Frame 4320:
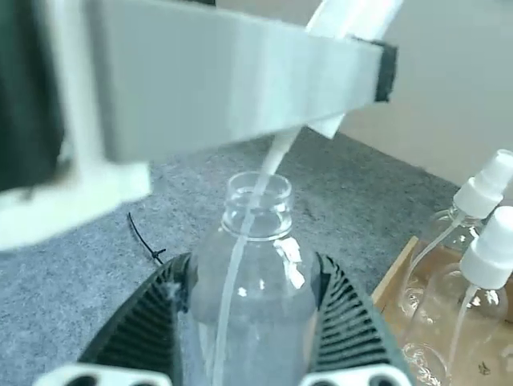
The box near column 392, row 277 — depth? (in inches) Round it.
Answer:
11 inches
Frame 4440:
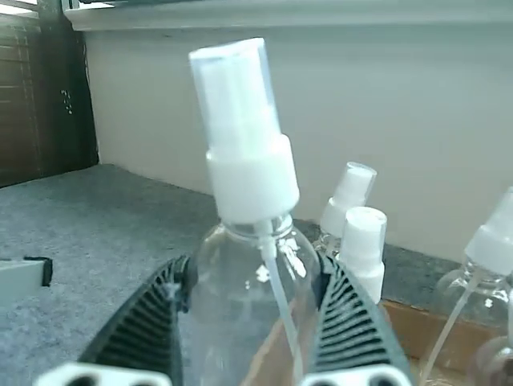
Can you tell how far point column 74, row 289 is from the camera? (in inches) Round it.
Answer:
13 inches
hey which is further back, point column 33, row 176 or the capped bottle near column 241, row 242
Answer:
point column 33, row 176
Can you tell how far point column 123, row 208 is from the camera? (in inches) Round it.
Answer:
20 inches
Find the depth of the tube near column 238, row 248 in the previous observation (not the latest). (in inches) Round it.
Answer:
4 inches
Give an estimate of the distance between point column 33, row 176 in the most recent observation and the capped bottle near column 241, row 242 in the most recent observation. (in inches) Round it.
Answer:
25 inches
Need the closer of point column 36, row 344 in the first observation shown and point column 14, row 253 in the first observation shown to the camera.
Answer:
point column 36, row 344 in the first observation shown
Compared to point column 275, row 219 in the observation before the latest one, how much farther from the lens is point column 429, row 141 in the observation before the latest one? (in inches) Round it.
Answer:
14 inches
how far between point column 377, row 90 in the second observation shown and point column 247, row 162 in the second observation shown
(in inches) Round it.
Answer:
13 inches
